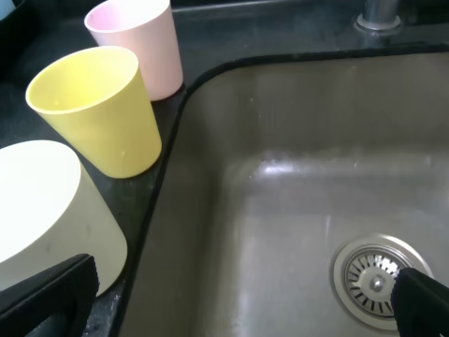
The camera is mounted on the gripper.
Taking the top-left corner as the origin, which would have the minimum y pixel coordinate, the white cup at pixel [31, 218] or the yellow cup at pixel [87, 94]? The yellow cup
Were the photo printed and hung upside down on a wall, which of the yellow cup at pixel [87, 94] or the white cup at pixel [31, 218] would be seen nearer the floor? The yellow cup
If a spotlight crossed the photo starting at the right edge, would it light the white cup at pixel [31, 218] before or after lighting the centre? After
